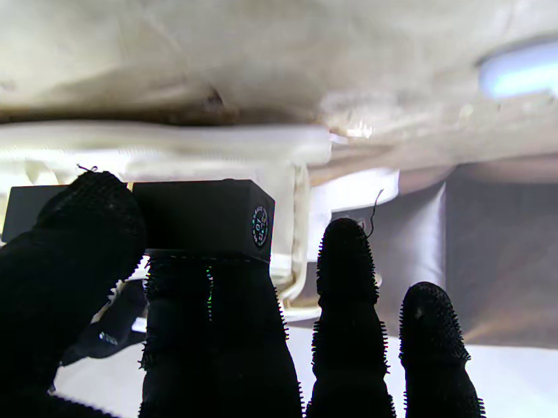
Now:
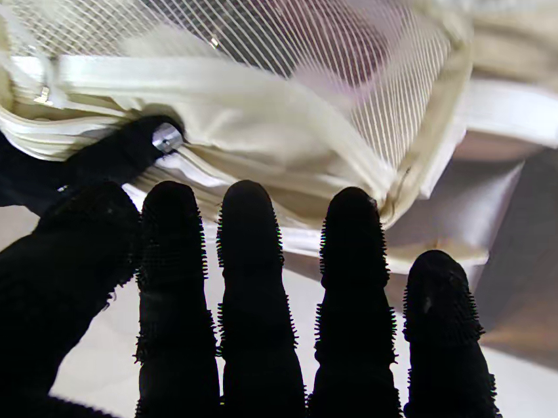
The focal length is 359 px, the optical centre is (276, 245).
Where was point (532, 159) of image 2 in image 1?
[450, 178]
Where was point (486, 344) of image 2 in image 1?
[470, 342]
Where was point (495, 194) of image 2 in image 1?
[433, 215]
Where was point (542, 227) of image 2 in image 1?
[478, 230]
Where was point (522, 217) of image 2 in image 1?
[460, 226]
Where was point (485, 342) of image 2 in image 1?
[468, 340]
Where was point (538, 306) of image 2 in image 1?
[499, 296]
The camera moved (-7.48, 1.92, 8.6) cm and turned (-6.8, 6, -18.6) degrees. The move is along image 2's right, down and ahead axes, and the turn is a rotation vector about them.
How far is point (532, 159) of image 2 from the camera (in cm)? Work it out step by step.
Match in image 1: (450, 178)
Lens distortion: small
With the camera's turn undone = (450, 178) rotated by (6.8, -6, 18.6) degrees = (428, 190)
Parallax in x = 428 − 532 = -104 px
Pixels from centre = 428 − 276 = 152 px
Depth = (focal length × move right − pixels from centre × move ahead) ÷ parallax = (359 × (-7.48) − 152 × 8.6) ÷ (-104) = (-2685.32 − 1307.2) ÷ (-104) = -3992.52 ÷ (-104) = 38.4 cm
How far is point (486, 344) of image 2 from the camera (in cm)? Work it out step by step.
Match in image 1: (470, 342)
Lens distortion: small
With the camera's turn undone = (470, 342) rotated by (6.8, -6, 18.6) degrees = (388, 341)
Parallax in x = 388 − 486 = -98 px
Pixels from centre = 388 − 276 = 112 px
Depth = (focal length × move right − pixels from centre × move ahead) ÷ parallax = (359 × (-7.48) − 112 × 8.6) ÷ (-98) = (-2685.32 − 963.2) ÷ (-98) = -3648.52 ÷ (-98) = 37.2 cm
